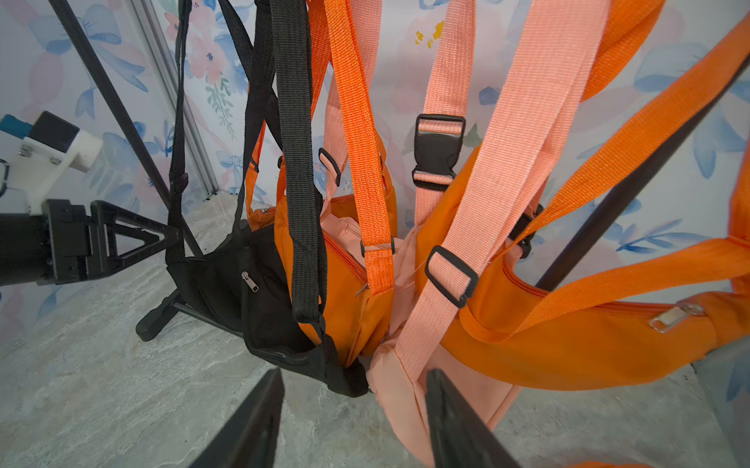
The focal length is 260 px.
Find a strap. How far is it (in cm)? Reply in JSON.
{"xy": [345, 54], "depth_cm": 18.7}
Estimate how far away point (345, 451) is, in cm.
36.5
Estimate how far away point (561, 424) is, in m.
0.39
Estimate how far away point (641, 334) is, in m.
0.22
